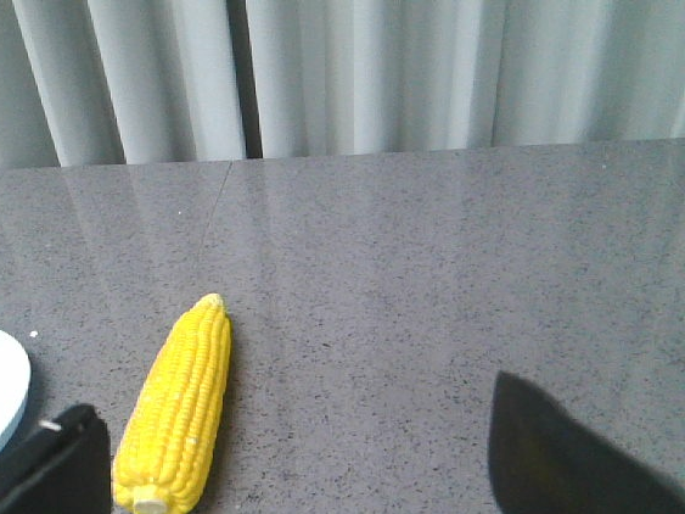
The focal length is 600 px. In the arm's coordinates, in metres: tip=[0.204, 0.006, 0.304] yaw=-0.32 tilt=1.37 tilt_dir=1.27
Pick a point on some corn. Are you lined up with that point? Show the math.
Corn: at (162, 463)
Where the gripper would land if it went straight down: below the picture
Error right in the picture ~ -0.087 m
Error up in the picture ~ 0.129 m
Picture right, in the arm's axes = (cos(yaw), sin(yaw)) = (cos(-0.32), sin(-0.32)) = (0.949, -0.315)
Picture up, in the arm's axes = (-sin(yaw), cos(yaw)) = (0.315, 0.949)
Move = error right * picture right + error up * picture up = -0.087 * (0.949, -0.315) + 0.129 * (0.315, 0.949) = (-0.042, 0.150) m
New position = tip + move = (0.204, 0.006) + (-0.042, 0.150) = (0.162, 0.156) m
Length of the move = sqrt((-0.042)**2 + 0.150**2) = 0.156 m
Lined up (within 0.02 m)? 0.156 >= 0.02, so no
